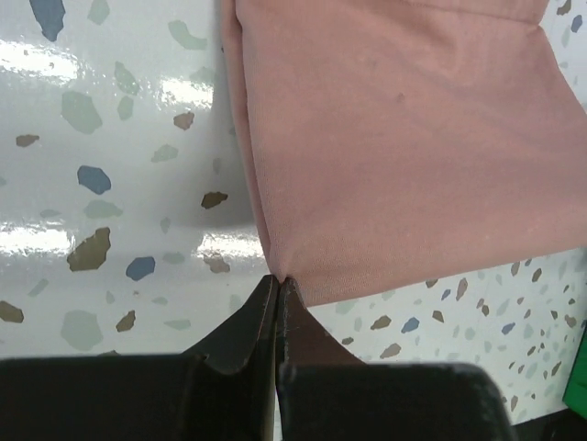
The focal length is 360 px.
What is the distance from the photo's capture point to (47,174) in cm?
16.5

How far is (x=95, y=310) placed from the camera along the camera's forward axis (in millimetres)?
187

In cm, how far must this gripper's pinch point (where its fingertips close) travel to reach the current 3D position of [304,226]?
2.8

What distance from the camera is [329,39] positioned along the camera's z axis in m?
0.20

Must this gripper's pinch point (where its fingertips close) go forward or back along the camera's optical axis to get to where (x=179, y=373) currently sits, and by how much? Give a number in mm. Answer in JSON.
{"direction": "back", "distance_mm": 115}

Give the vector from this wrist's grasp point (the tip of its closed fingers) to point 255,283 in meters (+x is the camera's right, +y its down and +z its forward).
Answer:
(-0.019, 0.013, 0.075)

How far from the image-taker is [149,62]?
17.3cm

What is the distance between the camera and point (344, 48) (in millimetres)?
199

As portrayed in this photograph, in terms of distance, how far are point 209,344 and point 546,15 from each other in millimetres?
355

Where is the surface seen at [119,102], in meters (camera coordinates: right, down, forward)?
(-0.087, -0.058, 0.171)

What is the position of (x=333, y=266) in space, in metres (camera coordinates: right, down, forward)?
(0.015, 0.019, 0.157)

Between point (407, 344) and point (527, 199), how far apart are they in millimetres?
153

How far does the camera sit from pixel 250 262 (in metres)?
0.22

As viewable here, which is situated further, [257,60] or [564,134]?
[564,134]

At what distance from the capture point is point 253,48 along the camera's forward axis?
177mm

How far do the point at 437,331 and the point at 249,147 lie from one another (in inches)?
9.21

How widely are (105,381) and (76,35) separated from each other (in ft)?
0.59

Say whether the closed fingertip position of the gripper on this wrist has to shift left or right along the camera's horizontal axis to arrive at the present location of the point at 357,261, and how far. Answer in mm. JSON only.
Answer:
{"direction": "right", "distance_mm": 34}

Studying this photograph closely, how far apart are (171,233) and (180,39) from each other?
99 millimetres

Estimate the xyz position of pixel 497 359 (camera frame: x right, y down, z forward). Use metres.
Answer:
(0.201, 0.138, 0.360)

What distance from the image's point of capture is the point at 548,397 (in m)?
0.42

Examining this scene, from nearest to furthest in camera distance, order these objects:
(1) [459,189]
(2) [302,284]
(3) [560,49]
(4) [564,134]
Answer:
(2) [302,284] < (1) [459,189] < (4) [564,134] < (3) [560,49]

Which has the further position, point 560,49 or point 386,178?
point 560,49

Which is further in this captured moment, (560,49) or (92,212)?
(560,49)

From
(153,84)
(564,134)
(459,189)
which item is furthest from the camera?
(564,134)

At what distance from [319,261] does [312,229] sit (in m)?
0.01

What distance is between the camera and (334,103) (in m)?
0.20
